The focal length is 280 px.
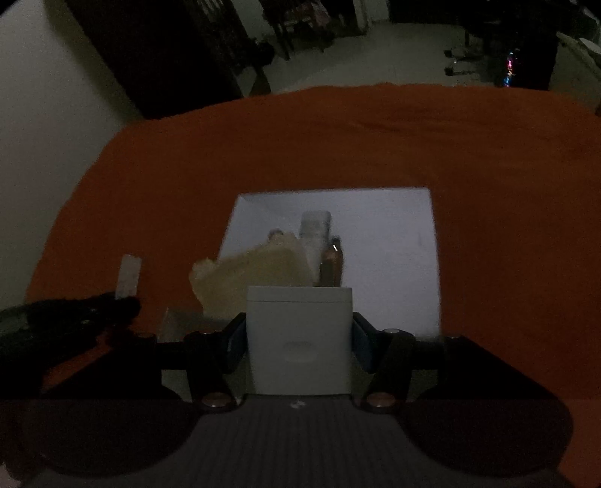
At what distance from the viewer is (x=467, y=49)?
1521 millimetres

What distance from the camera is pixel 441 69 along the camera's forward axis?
147.7 centimetres

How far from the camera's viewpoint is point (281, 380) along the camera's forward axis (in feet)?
0.397

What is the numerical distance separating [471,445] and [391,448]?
1.7 centimetres

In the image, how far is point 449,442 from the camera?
4.2 cm

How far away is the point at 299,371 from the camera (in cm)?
12.3

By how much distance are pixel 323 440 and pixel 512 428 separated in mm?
43

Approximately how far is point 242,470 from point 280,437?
0.012 metres

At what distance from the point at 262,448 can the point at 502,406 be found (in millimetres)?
57

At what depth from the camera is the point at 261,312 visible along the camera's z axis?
125 mm

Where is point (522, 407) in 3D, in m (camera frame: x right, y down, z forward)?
(0.054, 0.037, 0.047)

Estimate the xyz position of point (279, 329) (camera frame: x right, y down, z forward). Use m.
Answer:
(-0.012, 0.032, 0.125)

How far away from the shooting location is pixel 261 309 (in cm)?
12.5

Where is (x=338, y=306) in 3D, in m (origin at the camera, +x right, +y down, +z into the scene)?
(0.015, 0.021, 0.126)

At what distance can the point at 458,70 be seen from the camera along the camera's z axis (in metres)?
1.435

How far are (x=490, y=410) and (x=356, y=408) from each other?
3.4 cm

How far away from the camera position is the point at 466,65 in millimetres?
1441
